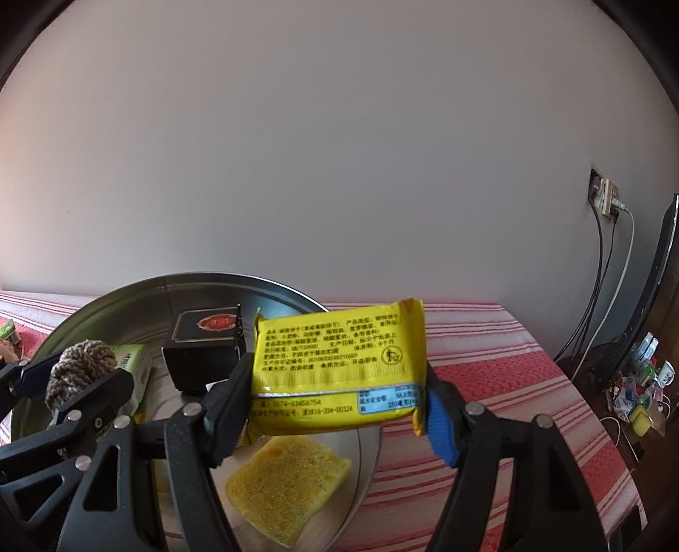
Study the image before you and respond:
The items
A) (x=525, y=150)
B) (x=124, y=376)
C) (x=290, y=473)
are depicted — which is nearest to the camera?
(x=124, y=376)

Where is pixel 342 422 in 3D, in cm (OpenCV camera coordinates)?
(0.4, 4.7, 8.5)

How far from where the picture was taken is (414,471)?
0.468 ft

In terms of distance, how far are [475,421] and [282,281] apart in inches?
11.01

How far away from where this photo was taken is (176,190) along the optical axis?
0.814 feet

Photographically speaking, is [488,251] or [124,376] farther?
[488,251]

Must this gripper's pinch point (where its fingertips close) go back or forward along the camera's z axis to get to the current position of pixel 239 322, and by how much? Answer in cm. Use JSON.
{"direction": "forward", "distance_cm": 6.8}

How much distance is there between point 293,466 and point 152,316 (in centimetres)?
21.1

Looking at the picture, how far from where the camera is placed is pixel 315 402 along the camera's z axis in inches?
3.48

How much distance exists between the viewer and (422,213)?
0.967 feet

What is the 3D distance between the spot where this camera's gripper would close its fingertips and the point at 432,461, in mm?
116

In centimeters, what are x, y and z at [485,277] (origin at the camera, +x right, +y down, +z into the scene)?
(23.8, -1.9, 35.2)

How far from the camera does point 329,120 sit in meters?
0.234

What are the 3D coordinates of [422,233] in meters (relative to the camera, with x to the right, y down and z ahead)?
(0.114, -0.071, 0.307)

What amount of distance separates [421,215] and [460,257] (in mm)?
90

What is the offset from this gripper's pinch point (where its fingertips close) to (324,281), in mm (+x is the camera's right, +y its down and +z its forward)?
(-10, -48, 196)

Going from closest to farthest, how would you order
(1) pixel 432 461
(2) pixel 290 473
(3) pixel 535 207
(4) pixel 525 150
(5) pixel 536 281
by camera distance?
1. (2) pixel 290 473
2. (1) pixel 432 461
3. (4) pixel 525 150
4. (3) pixel 535 207
5. (5) pixel 536 281

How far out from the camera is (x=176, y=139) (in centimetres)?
21.9

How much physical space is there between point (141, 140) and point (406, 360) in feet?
1.140

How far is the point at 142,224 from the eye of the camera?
26.0 cm

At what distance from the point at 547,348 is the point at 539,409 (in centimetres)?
45.4

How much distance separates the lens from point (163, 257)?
0.284m

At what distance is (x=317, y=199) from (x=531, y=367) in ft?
1.067

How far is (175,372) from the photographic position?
0.165 meters

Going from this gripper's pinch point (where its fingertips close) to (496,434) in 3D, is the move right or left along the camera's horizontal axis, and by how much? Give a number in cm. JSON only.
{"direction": "right", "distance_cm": 4.9}

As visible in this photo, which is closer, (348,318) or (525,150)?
(348,318)
